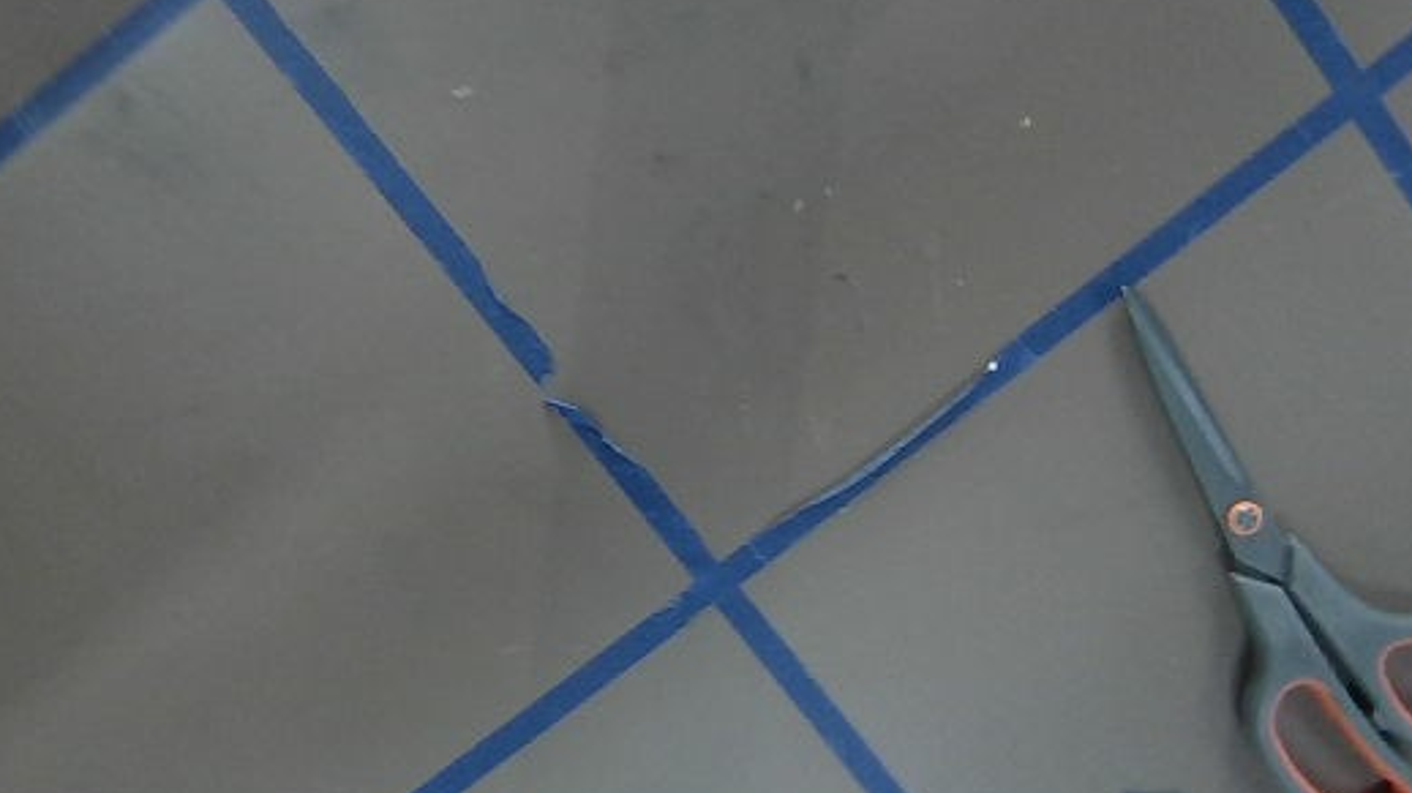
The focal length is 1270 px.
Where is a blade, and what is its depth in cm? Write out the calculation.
Pixel: (1252, 535)
Edges: (1128, 291), (1272, 578)
Span in the image = sqrt((1272 - 1128)^2 + (578 - 291)^2) = 321 px
Physical span: about 10.2 cm
Depth = focal length * physical span / span in the image = 1270 * 10.2 / 321 = 40.4 cm
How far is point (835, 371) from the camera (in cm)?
38.5
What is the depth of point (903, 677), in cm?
40.0
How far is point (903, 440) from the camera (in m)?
0.39
